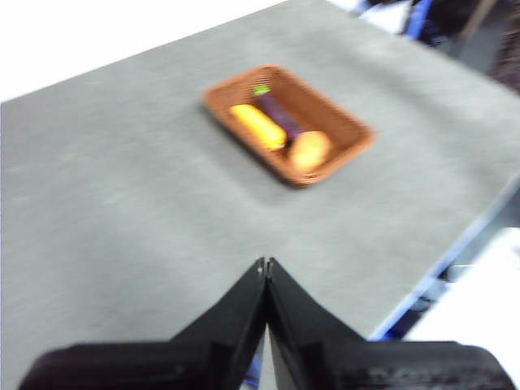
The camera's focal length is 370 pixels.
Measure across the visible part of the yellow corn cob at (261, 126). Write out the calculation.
True size ≈ 11.2 cm
Edge pixels: (240, 105), (282, 146)
Size in the image = √((282 − 240)² + (146 − 105)²) = 59 px
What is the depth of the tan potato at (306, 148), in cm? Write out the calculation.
True size ≈ 6.5 cm
Edge pixels: (293, 141), (325, 160)
Size in the image = √((325 − 293)² + (160 − 141)²) = 37 px
Depth = focal length × true size ÷ size in the image = 370 × 6.5 ÷ 37 = 65.0 cm
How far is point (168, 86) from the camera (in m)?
0.790
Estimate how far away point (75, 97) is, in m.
0.748
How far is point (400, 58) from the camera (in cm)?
90.7
